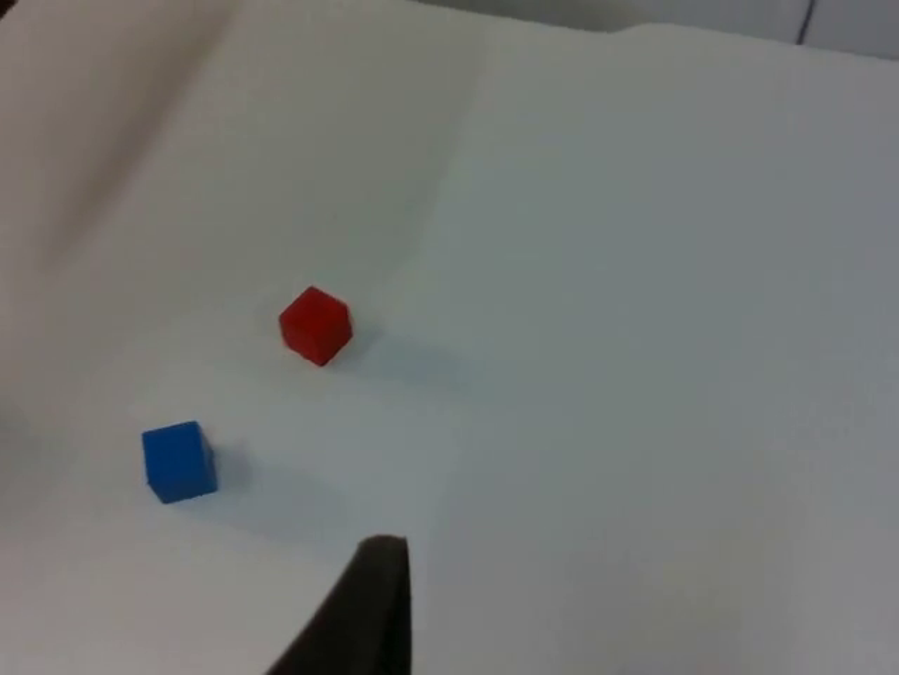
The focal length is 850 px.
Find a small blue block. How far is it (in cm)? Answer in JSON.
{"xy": [179, 463], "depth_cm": 42.5}
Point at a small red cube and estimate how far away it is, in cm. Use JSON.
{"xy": [316, 329], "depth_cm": 47.8}
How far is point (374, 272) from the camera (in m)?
0.540
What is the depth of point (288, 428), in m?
0.471
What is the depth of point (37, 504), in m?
0.443
